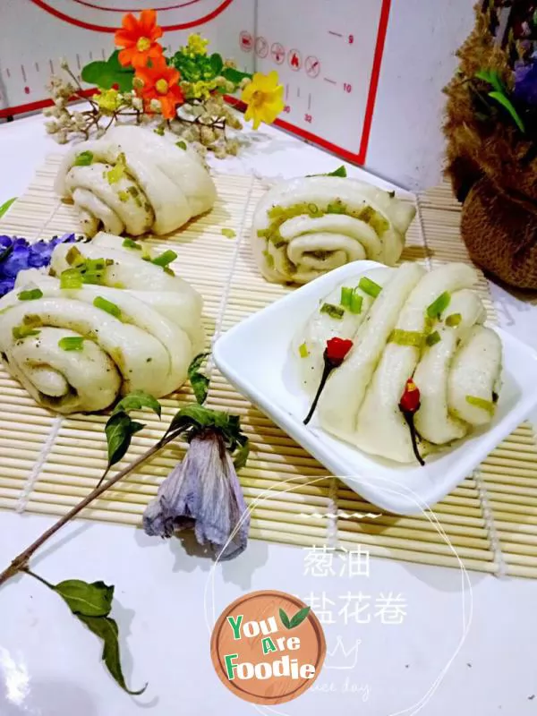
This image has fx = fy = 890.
Lengthwise, the red chili pepper located at column 330, row 364 comes in at around 4.0 centimeters.
The layered dough swirl located at column 402, row 353 is roughly 7.9 centimeters across.
For the dried wilted flower located at column 202, row 498, the width is 5.0 centimeters.
